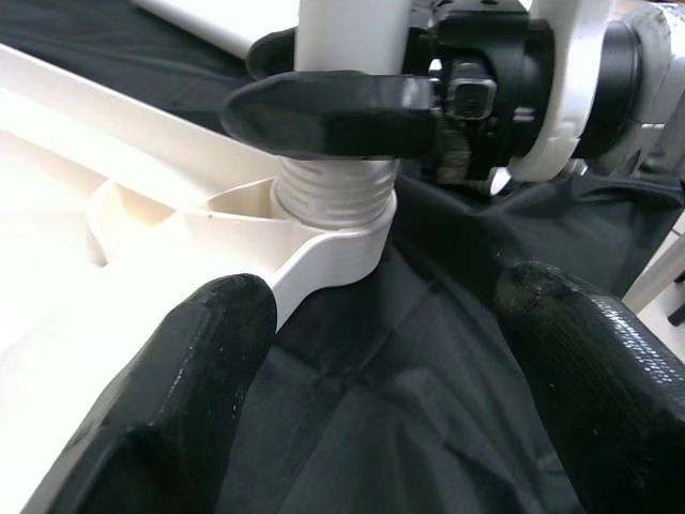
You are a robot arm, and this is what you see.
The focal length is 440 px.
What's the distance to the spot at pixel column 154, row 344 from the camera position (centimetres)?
It's roughly 6.4 centimetres from the lens.
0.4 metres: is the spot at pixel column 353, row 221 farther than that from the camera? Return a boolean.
false
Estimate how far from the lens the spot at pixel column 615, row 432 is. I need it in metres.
It's 0.062 metres away.
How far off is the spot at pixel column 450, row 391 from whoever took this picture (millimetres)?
I'd say 170 millimetres.
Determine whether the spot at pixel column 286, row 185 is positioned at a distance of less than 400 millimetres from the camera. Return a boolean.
true
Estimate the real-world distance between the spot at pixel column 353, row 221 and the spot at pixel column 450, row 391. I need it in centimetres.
It's about 7.7 centimetres.
